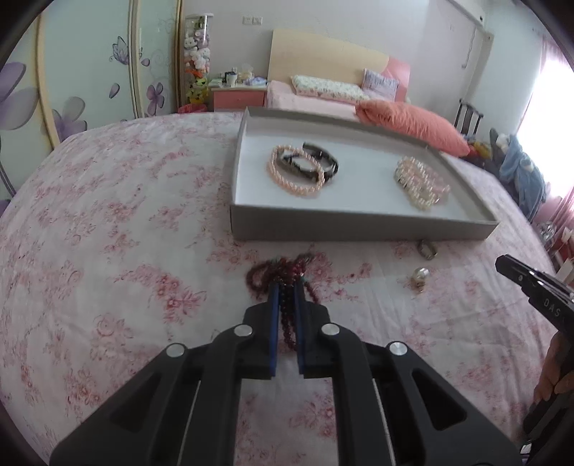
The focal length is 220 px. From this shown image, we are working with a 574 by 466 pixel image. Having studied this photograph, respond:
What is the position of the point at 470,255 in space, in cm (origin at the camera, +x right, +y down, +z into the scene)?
(21.8, 2.5, 19.2)

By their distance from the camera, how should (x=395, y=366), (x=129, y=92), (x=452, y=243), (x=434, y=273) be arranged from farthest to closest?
(x=129, y=92), (x=452, y=243), (x=434, y=273), (x=395, y=366)

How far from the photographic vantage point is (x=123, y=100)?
86.3 cm

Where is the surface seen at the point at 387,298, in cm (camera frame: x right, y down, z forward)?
(7.5, 4.8, 14.6)

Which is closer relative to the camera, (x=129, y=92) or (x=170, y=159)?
(x=170, y=159)

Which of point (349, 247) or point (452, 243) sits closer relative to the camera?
point (349, 247)

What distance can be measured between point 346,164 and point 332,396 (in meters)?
0.247

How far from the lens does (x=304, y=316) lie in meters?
0.085

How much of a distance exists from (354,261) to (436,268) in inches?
3.51

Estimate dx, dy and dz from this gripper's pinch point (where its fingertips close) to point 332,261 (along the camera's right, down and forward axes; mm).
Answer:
(35, -14, 32)

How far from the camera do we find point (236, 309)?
128mm

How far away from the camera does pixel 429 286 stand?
6.20 inches

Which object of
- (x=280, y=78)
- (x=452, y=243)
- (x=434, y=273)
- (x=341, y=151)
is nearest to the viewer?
(x=434, y=273)

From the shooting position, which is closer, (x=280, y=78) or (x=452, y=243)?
(x=452, y=243)

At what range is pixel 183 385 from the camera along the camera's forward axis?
5.1cm

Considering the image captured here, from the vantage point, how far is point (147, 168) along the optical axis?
0.209m

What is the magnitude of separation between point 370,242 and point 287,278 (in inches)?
3.46

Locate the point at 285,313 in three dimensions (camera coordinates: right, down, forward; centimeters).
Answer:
(-0.1, 4.6, 12.1)

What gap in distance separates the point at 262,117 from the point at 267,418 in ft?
1.077

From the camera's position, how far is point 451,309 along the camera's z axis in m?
0.143

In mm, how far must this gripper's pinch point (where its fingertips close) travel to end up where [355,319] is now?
52

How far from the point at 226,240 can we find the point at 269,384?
106 mm

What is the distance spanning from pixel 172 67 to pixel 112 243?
84.52 inches

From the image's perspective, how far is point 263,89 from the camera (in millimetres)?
1563

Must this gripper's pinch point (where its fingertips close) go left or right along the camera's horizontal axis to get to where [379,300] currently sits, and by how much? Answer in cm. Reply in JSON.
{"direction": "right", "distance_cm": 6.8}

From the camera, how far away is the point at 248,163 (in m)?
0.229

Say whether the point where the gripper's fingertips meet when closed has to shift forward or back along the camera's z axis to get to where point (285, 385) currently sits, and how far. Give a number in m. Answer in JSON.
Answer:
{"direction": "back", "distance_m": 0.029}
